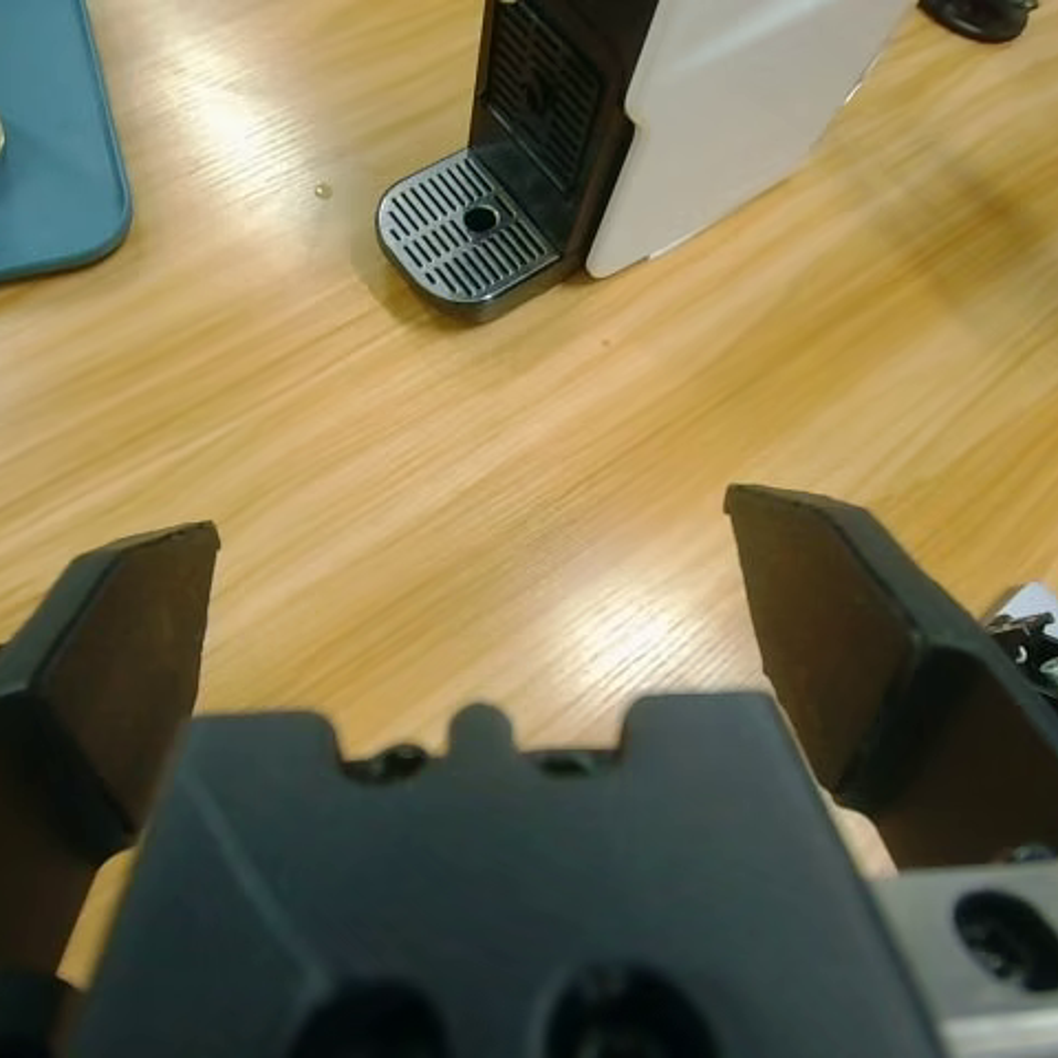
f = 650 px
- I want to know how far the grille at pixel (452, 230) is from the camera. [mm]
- Depth: 342 mm.
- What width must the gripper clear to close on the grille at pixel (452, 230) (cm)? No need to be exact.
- The grille at pixel (452, 230): about 8 cm.
